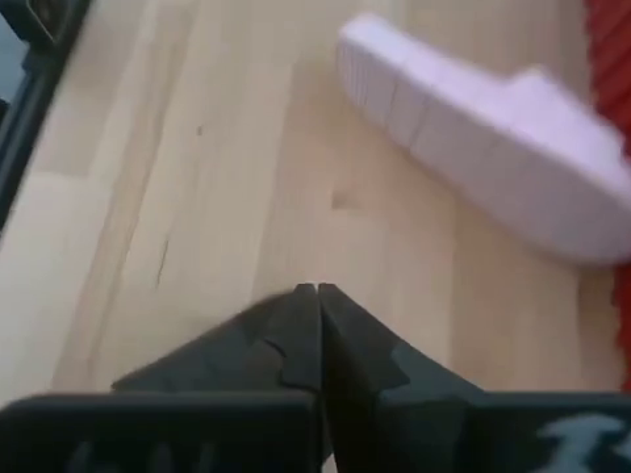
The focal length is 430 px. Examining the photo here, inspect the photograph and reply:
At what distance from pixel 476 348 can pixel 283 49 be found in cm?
28.4

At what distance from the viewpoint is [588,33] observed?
39.6cm

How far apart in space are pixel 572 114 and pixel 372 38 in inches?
5.03

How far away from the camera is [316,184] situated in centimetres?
32.8

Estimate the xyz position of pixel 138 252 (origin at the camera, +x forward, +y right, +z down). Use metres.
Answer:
(0.297, -0.128, 0.012)

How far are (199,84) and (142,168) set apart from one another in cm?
8.7

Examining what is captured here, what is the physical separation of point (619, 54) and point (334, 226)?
0.862 feet

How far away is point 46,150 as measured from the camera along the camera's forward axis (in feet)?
1.028

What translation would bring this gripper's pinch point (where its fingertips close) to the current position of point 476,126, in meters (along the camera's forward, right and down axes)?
(0.160, 0.096, -0.086)

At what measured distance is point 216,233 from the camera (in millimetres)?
308

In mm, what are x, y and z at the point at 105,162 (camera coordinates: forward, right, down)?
(315, -162, -57)

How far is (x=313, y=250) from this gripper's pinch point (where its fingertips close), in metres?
0.203

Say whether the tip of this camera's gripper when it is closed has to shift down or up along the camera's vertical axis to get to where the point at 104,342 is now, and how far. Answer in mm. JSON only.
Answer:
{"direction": "down", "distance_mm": 53}

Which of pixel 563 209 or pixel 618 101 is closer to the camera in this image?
pixel 563 209

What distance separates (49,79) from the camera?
12.68 inches

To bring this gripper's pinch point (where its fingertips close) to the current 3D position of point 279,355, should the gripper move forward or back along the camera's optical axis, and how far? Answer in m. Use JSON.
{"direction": "back", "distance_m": 0.042}

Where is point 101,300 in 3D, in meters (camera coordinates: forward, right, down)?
(0.285, -0.149, 0.044)

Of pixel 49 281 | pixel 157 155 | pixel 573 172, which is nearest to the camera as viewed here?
pixel 573 172

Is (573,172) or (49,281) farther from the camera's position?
(49,281)

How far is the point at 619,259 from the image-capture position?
0.286 m

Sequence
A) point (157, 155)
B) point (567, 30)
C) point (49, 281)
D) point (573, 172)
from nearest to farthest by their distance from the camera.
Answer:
point (573, 172)
point (49, 281)
point (157, 155)
point (567, 30)

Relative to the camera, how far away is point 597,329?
12.55 inches

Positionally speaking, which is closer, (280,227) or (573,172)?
(573,172)

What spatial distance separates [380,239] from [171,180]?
0.164 meters

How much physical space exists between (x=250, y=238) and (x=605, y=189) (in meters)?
0.220

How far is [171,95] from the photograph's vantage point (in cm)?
33.8

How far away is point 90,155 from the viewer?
1.035 feet
